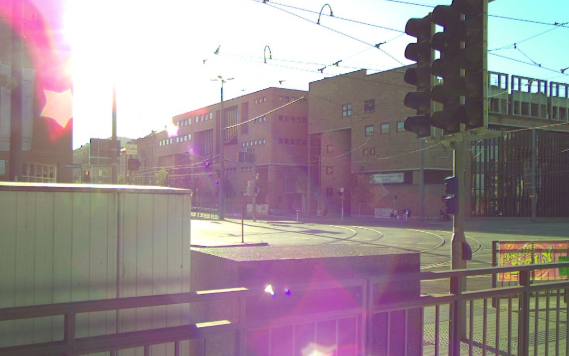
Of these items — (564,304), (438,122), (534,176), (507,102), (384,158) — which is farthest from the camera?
(507,102)

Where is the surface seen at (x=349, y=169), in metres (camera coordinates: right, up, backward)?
(10.03, 1.16, -75.63)

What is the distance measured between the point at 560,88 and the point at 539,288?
8251 centimetres

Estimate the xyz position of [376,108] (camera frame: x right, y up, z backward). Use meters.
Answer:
(13.03, 9.61, -70.09)

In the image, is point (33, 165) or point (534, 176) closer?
point (33, 165)

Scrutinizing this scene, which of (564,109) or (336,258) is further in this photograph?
(564,109)

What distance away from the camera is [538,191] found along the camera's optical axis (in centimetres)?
7069

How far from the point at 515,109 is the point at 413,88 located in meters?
75.9

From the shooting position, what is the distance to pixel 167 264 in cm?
1121

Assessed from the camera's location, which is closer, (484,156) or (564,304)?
(564,304)

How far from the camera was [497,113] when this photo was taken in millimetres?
71392

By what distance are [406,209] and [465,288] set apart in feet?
167

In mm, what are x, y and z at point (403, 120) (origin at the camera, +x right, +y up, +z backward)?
(1338, 623, -5597)

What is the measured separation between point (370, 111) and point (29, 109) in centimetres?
5572

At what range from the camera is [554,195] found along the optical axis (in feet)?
237

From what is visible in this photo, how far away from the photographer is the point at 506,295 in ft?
27.3

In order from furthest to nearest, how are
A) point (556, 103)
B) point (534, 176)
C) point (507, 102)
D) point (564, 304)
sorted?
point (556, 103) > point (507, 102) > point (534, 176) > point (564, 304)

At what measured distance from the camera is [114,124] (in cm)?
3149

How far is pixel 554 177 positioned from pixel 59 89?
69536 mm

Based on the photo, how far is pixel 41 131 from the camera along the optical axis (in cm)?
2545

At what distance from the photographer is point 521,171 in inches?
2497

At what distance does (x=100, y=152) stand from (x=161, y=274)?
956 inches

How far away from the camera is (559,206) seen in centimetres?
7314
